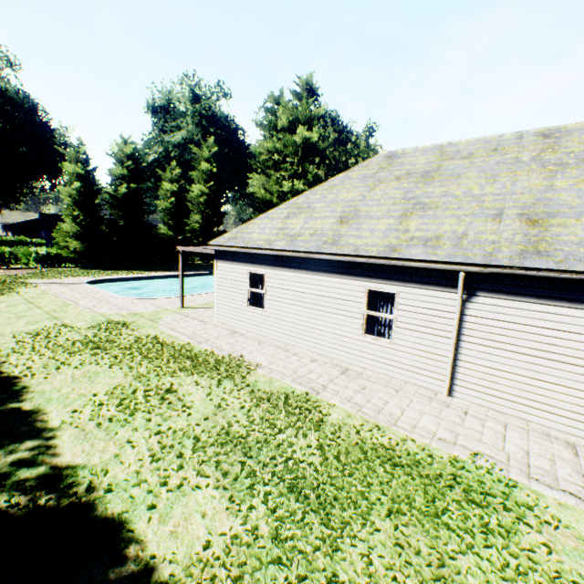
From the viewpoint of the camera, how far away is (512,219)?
23.9ft

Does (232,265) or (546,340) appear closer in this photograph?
(546,340)

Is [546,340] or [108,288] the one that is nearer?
[546,340]

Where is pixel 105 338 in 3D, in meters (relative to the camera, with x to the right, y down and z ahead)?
(-6.57, 1.62, 10.28)

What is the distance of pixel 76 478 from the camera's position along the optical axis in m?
4.44

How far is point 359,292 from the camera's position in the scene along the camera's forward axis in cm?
884

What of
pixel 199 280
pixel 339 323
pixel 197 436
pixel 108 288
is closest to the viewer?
pixel 197 436

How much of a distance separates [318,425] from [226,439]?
186 cm

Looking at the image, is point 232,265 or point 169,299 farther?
point 169,299

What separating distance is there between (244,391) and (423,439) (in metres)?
4.14

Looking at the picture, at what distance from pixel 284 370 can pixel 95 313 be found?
10310mm

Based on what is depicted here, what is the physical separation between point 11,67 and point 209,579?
175 feet

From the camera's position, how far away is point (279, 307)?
10.9m

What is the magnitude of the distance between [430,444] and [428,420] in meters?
0.88

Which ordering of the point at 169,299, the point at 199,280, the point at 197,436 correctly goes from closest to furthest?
the point at 197,436 → the point at 169,299 → the point at 199,280

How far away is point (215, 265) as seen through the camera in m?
12.9

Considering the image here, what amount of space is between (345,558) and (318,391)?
4.00 m

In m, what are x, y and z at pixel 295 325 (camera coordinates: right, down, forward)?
(0.11, 1.20, 10.51)

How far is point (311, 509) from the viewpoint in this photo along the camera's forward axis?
4125mm

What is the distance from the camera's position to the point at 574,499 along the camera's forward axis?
4.55 metres

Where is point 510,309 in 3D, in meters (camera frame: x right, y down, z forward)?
(4.95, 0.40, 6.61)

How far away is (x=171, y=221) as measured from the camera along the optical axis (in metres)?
35.6

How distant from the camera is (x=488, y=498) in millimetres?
4430
